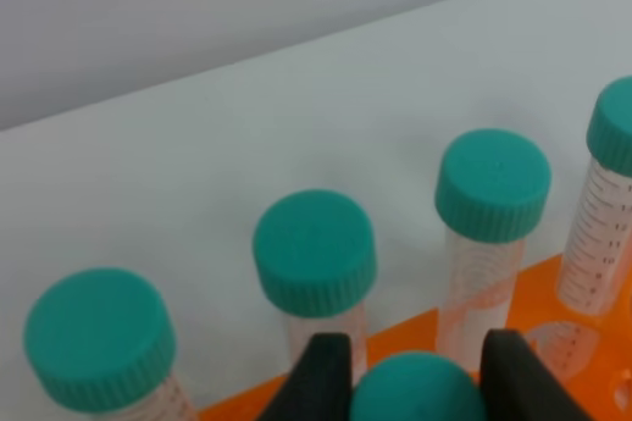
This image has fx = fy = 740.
Q1. Give me the width of the teal cap at (312, 244), please.
A1. To grasp the teal cap at (312, 244), the gripper must open about 1.9 centimeters.

Q2. Where along the depth axis is the teal cap at (312, 244), counting from the camera?
A2. The teal cap at (312, 244) sits 11.7 centimeters from the camera.

Q3. In three-dimensional space, how far apart are the teal-green cap at (99, 330) and the teal cap at (312, 244)?
A3. The distance separating the teal-green cap at (99, 330) and the teal cap at (312, 244) is roughly 3.3 centimeters.

